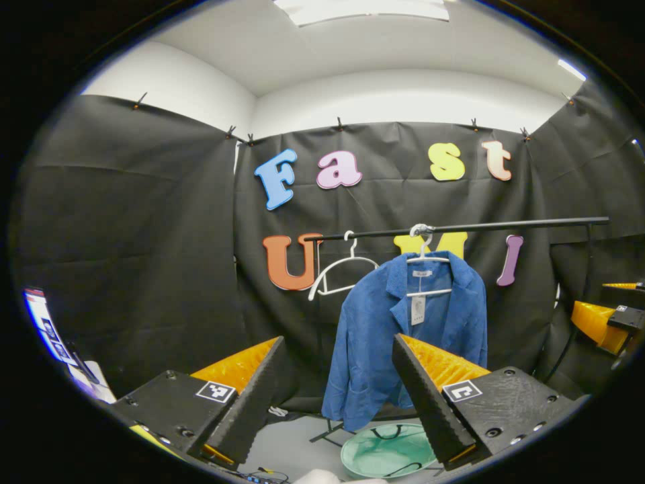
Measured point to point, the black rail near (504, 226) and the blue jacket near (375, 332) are 16 in apart.
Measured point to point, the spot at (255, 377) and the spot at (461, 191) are 42 in apart.
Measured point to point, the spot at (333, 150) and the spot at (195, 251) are 34 in apart.
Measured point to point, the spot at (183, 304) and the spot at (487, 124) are 73 in apart.
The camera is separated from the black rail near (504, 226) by 13 in.
